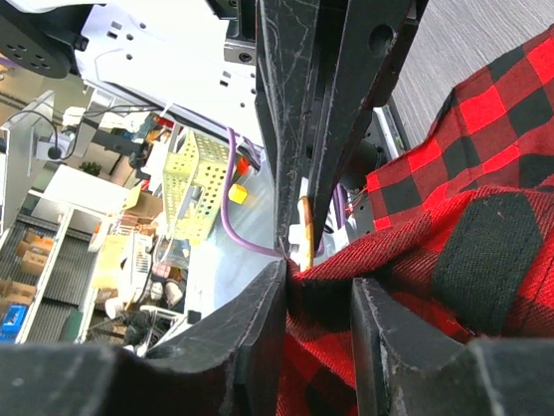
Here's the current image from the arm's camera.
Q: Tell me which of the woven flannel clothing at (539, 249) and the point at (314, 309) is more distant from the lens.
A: point at (314, 309)
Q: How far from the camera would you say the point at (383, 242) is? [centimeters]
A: 12.8
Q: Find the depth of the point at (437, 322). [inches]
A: 5.2
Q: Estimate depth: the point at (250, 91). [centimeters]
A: 43.2
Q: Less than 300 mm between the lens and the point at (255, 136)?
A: No
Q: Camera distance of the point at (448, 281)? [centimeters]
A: 12.1
